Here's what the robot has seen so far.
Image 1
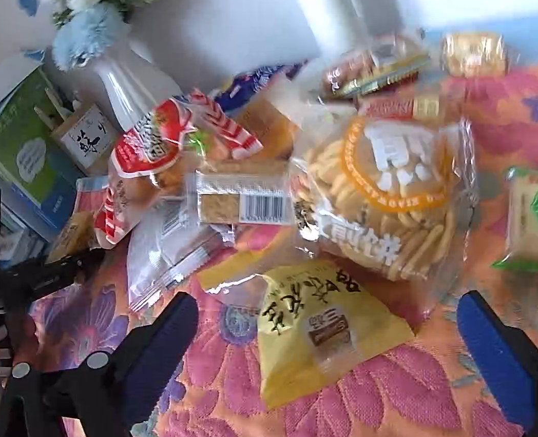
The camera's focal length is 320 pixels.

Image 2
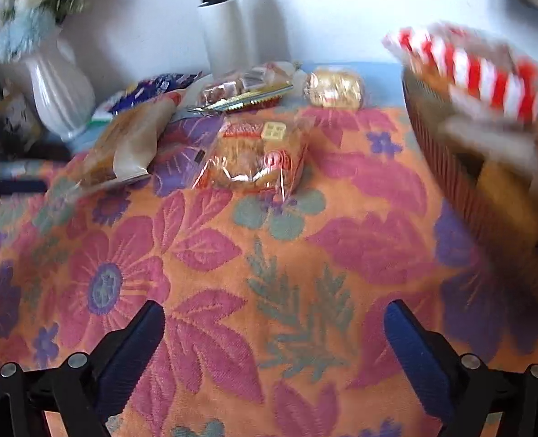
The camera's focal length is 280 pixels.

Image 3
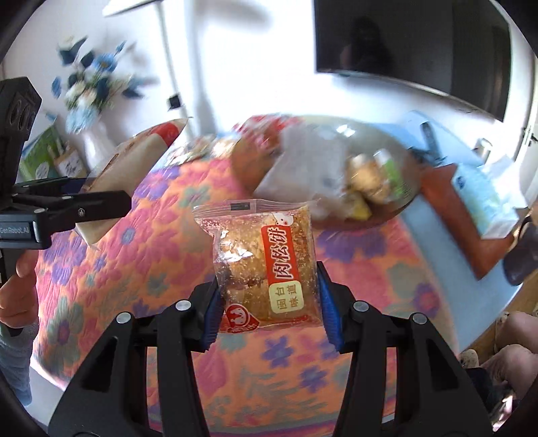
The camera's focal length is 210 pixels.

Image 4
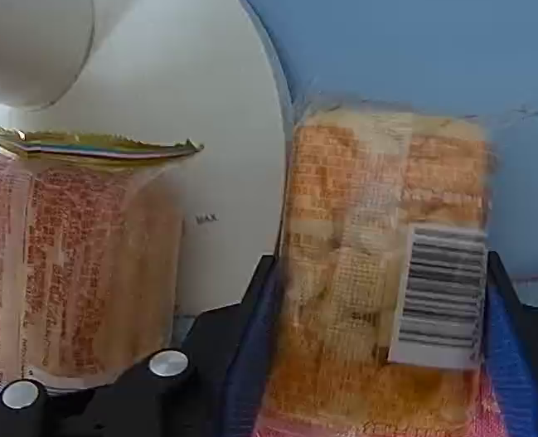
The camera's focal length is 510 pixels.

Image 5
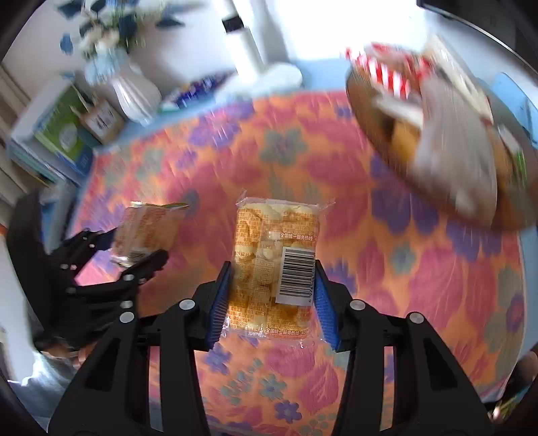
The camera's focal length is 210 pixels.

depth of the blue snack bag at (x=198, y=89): 328 millimeters
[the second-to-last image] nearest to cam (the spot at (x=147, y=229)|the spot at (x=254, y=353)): the spot at (x=254, y=353)
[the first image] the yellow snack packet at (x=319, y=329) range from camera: 123 millimeters
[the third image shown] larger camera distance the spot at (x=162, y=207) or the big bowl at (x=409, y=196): the spot at (x=162, y=207)
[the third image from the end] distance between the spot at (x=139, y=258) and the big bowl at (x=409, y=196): 364 millimeters
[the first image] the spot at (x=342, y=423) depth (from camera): 110 millimeters
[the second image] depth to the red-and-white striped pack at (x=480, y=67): 86 millimeters
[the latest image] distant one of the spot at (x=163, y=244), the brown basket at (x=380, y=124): the spot at (x=163, y=244)
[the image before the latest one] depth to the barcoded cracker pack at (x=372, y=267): 106 millimeters
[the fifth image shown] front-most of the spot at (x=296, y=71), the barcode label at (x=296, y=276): the barcode label at (x=296, y=276)
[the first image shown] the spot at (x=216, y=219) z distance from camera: 183 millimeters
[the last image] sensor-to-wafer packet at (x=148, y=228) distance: 187 millimeters
